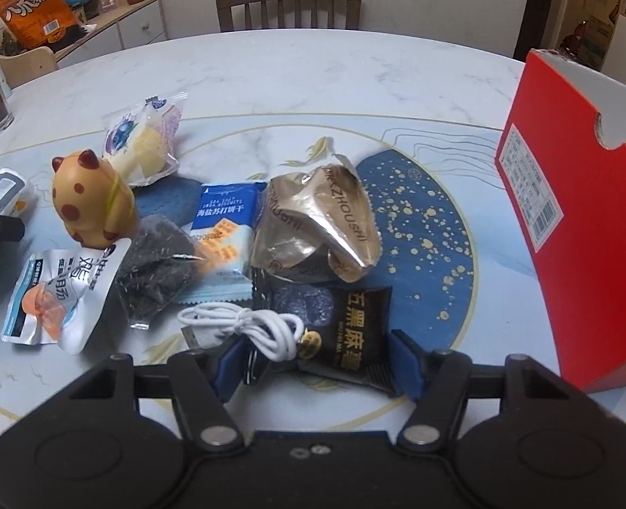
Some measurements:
Question: Tell me: the spot at pixel [279, 248] or the spot at pixel [581, 415], which is nearer the camera?
Answer: spot at pixel [581, 415]

Question: In this picture, how far from the camera is the spot at pixel [277, 144] (meters)?
Answer: 0.274

Question: which one is more distant the spot at pixel [91, 180] or the spot at pixel [318, 151]
Answer: spot at pixel [318, 151]

